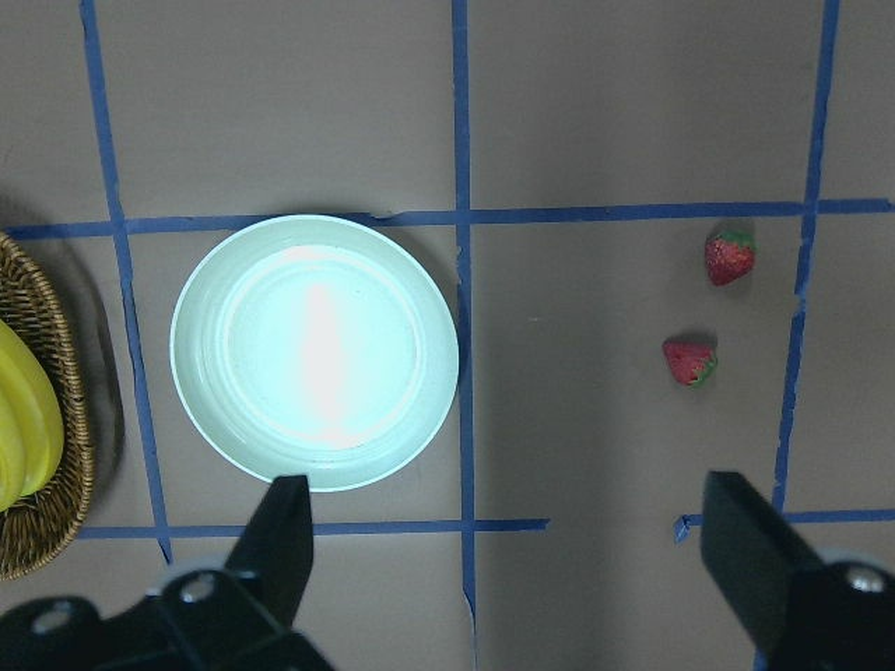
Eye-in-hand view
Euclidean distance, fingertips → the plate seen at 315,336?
32.4 centimetres.

